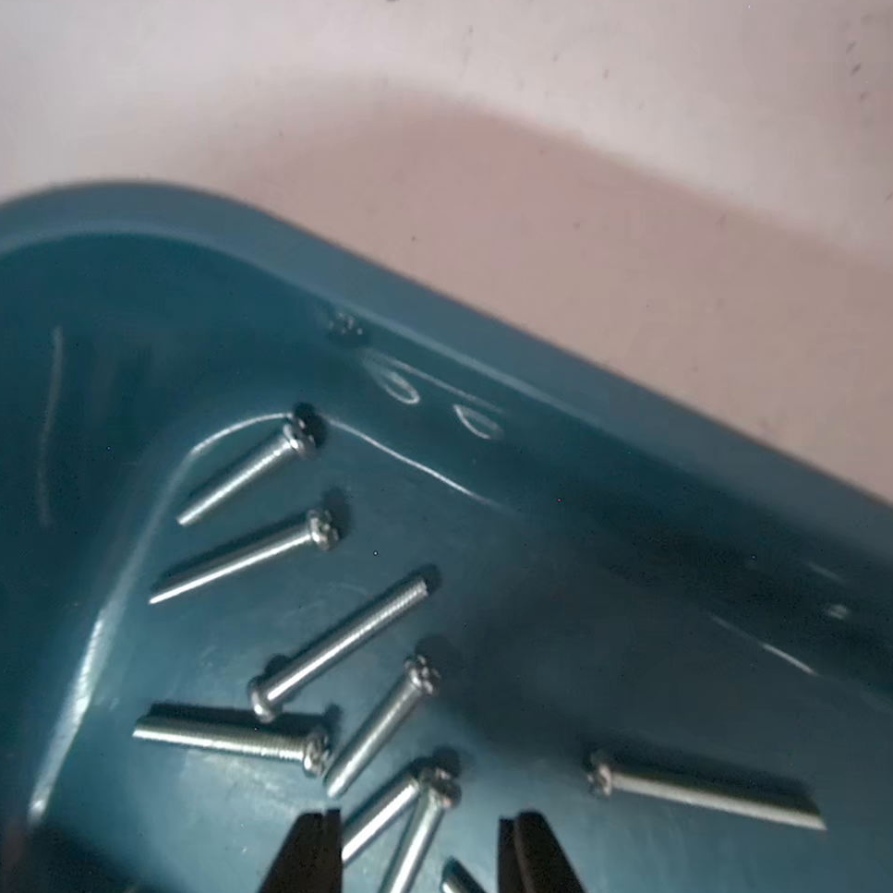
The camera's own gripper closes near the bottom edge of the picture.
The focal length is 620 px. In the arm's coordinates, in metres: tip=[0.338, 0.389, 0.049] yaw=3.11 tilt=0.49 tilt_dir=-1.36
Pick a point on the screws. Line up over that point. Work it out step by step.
Screws: at (339, 646)
Where the gripper would land: (458, 762)
Error right in the picture ≈ -0.024 m
Error up in the picture ≈ 0.022 m
Picture right, in the arm's axes = (cos(yaw), sin(yaw)) = (cos(3.11), sin(3.11)) = (-1.000, 0.032)
Picture up, in the arm's axes = (-sin(yaw), cos(yaw)) = (-0.032, -1.000)
Move = error right × picture right + error up × picture up = -0.024 × (-1.000, 0.032) + 0.022 × (-0.032, -1.000) = (0.023, -0.023) m
New position = tip + move = (0.338, 0.389) + (0.023, -0.023) = (0.361, 0.366) m
Length of the move = √(0.023² + (-0.023)²) = 0.033 m
Lined up to begin with (within 0.02 m)? 0.033 ≥ 0.02, so no
